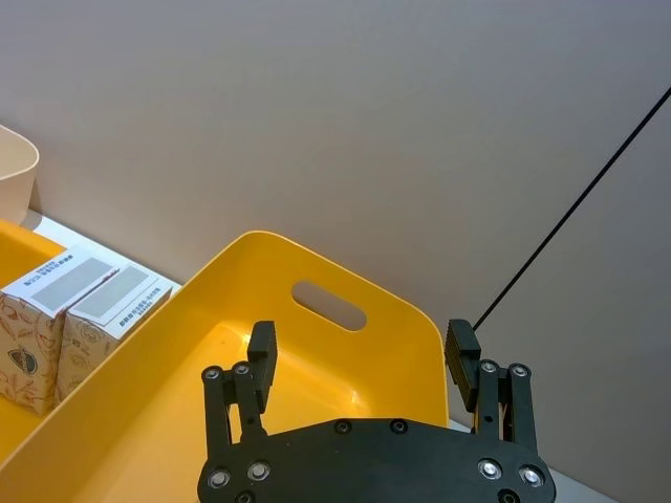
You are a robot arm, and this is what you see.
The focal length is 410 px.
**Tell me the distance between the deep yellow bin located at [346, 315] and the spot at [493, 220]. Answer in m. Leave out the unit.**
0.167

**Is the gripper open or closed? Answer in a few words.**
It is open.

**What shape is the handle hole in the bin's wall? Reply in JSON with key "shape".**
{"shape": "elongated oval"}

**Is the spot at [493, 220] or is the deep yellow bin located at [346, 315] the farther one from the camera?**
deep yellow bin located at [346, 315]

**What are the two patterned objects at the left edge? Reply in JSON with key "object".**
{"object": "small boxes"}

